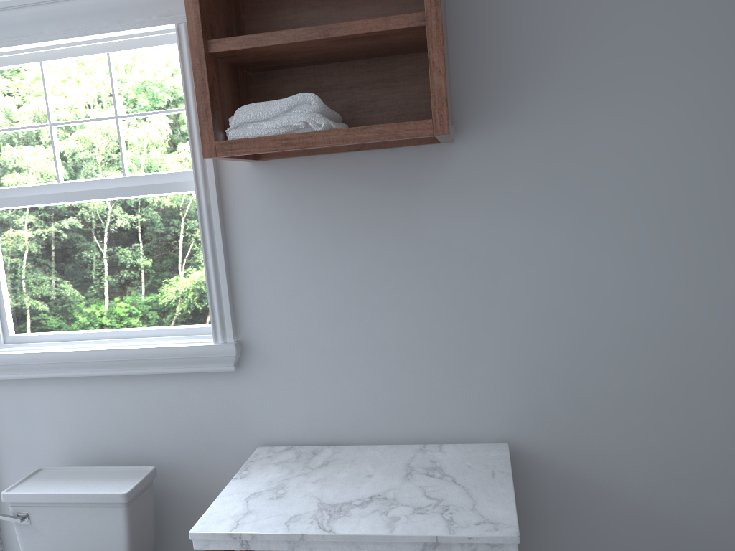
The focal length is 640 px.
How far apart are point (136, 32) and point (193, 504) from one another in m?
1.60

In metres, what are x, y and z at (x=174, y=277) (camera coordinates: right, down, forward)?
(-4.17, 0.04, 13.78)

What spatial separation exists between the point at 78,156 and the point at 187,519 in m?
13.1

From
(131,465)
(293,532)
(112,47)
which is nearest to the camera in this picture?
(293,532)

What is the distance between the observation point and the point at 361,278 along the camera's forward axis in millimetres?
2020

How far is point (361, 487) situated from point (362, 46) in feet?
4.00

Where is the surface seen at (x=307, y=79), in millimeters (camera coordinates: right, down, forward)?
(-183, -596, 1939)

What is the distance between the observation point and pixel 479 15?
185 cm

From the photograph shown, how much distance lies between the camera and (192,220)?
13923 millimetres

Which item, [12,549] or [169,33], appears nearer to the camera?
[169,33]

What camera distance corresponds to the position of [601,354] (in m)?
1.93

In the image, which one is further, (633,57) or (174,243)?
(174,243)

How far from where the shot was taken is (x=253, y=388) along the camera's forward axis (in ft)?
7.01

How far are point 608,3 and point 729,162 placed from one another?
563 mm

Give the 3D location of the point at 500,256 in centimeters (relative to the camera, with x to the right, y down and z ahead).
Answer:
(41, -6, 194)

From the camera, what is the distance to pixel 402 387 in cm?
205

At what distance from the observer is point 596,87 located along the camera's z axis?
182 cm

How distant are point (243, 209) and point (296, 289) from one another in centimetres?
31

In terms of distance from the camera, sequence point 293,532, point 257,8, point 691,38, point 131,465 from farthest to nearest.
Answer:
point 131,465 → point 257,8 → point 691,38 → point 293,532

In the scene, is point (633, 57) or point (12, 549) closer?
point (633, 57)

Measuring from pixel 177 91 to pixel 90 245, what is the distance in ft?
12.8

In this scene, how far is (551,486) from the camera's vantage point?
6.62ft

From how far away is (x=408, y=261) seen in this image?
6.52 feet
